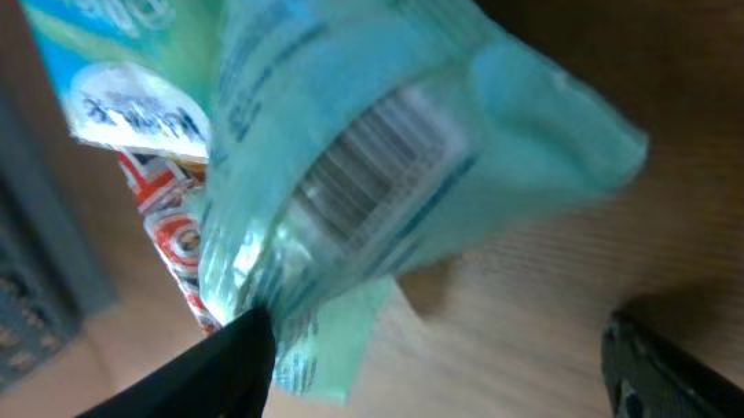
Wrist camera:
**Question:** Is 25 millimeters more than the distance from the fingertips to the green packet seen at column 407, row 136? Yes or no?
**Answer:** No

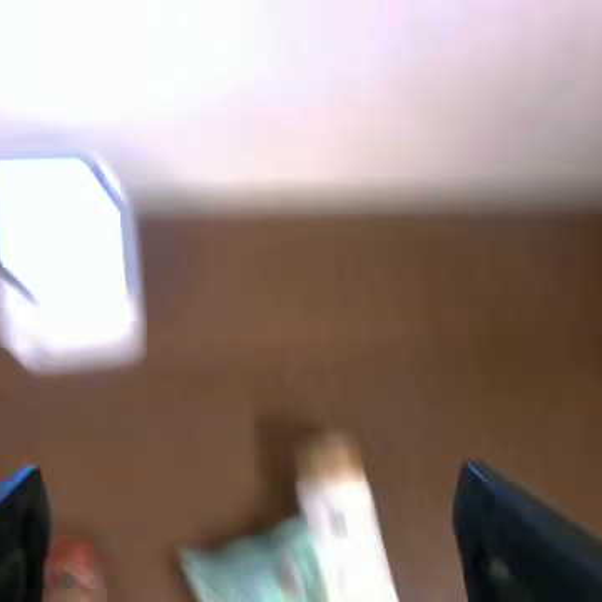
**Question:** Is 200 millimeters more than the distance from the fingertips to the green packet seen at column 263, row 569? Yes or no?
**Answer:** No

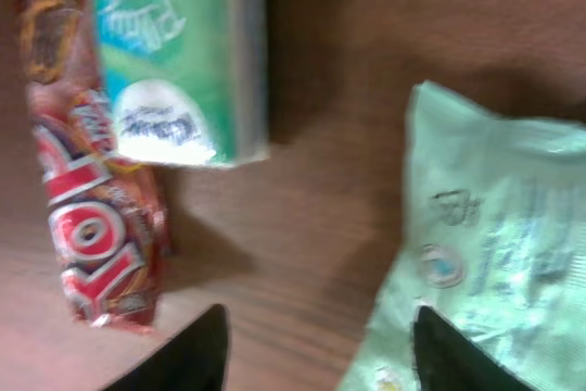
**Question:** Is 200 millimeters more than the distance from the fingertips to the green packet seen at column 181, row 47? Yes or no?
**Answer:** Yes

